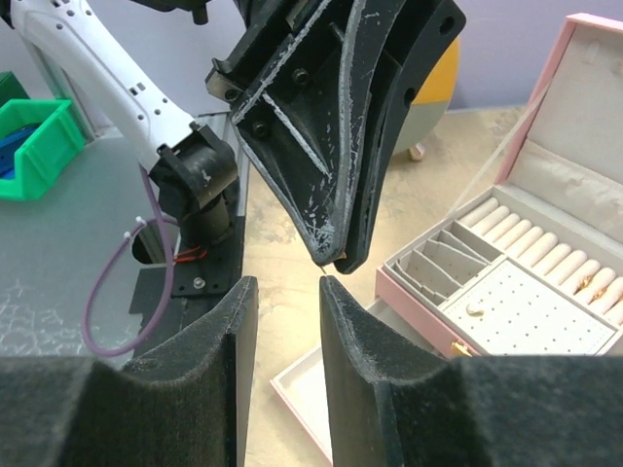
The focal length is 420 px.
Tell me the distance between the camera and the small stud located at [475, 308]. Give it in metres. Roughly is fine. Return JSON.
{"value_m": 0.36}
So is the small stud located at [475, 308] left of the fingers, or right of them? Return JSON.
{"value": "right"}
